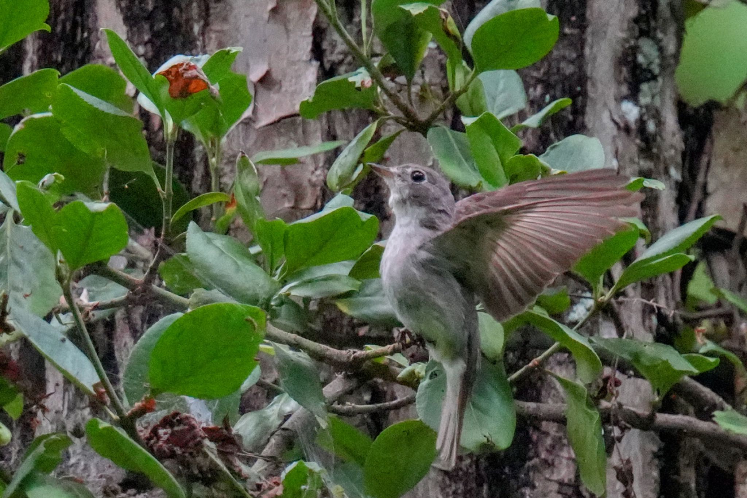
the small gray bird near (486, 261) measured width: 0.12 metres.
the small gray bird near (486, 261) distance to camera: 0.61 metres.
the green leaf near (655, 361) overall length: 0.05 metres.
